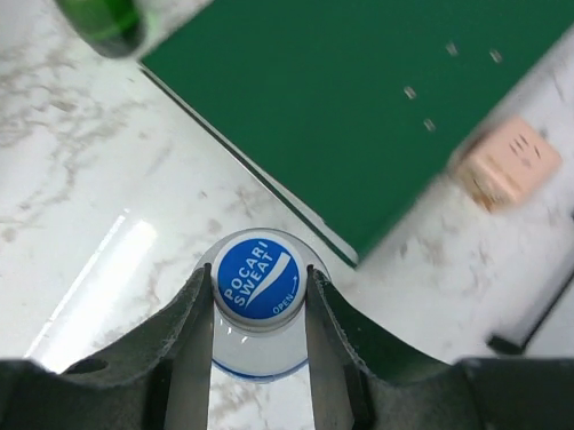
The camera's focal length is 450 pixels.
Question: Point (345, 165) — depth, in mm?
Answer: 357

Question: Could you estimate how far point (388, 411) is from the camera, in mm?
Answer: 32

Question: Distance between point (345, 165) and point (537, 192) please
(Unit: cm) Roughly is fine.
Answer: 20

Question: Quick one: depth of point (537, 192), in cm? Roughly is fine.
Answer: 43

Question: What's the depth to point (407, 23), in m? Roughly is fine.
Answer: 0.39

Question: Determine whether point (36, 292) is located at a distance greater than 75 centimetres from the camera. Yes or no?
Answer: No.

